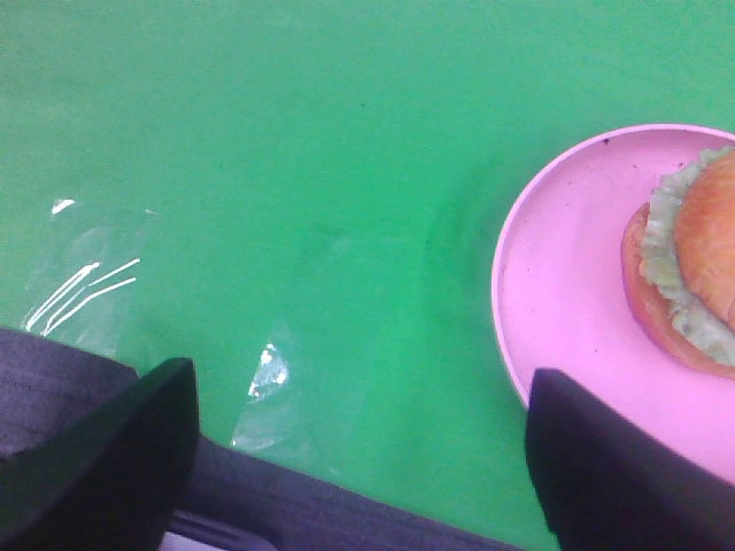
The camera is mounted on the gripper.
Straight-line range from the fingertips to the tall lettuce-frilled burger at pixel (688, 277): 189 mm.
